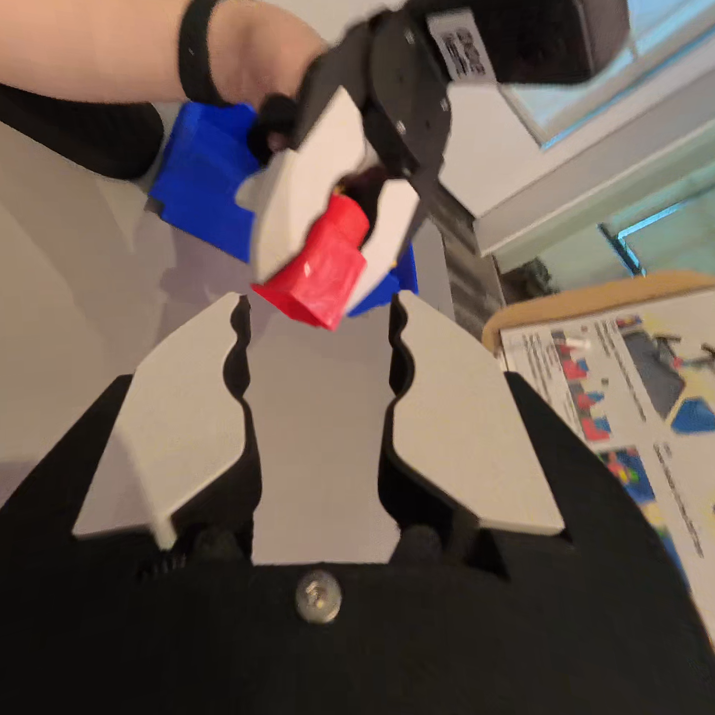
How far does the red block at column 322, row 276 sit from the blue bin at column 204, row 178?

Close to 223 millimeters.

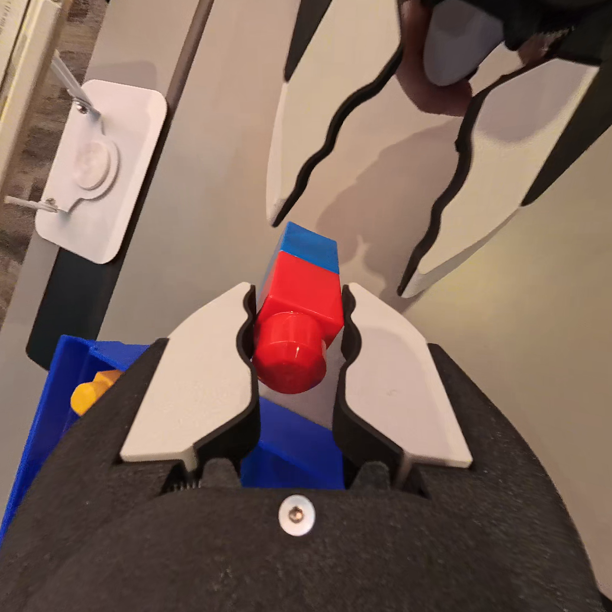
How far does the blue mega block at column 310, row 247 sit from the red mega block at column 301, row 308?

Close to 52 millimeters.

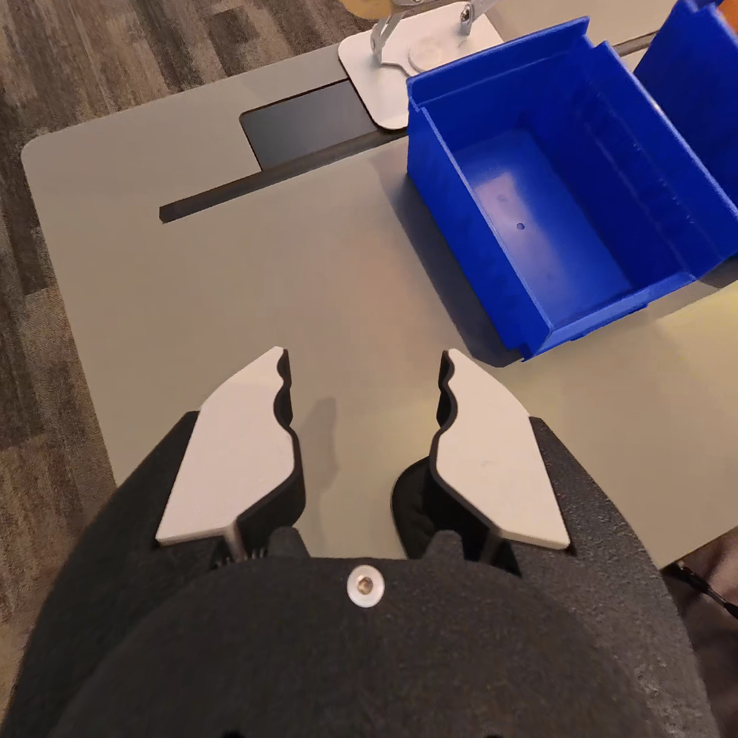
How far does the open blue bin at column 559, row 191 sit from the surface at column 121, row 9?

Close to 2185 millimeters.

